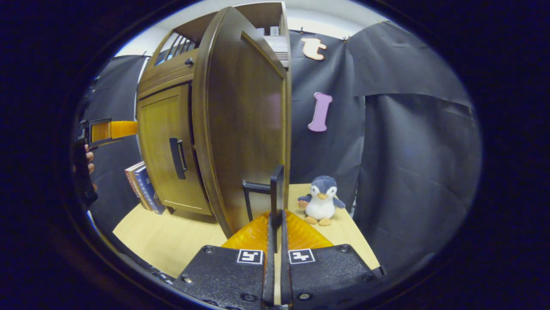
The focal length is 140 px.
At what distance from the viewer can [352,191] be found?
99.5 centimetres

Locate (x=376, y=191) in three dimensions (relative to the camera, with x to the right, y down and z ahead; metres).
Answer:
(0.614, 0.229, 0.659)

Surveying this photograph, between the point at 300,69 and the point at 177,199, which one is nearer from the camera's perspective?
the point at 177,199

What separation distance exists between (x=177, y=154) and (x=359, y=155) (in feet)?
3.576

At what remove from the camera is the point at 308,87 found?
2.770ft

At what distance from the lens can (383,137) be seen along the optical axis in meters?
0.593

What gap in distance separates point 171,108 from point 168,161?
20.1 centimetres

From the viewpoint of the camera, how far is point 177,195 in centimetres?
42.5

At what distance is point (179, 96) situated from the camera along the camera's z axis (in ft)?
0.968

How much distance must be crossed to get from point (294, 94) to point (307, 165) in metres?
0.606

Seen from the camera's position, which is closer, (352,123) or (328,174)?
(352,123)

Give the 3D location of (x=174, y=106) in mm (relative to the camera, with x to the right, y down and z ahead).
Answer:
(-305, -174, 306)

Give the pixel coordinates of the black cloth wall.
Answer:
(408, 150)

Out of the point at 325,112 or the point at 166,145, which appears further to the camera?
the point at 325,112

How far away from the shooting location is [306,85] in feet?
2.757

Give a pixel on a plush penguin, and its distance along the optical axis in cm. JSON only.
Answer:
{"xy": [320, 200], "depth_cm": 49.3}

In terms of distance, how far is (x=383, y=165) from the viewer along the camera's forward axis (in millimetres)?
607

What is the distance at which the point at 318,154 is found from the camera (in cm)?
101.0

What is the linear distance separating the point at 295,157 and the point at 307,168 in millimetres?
139
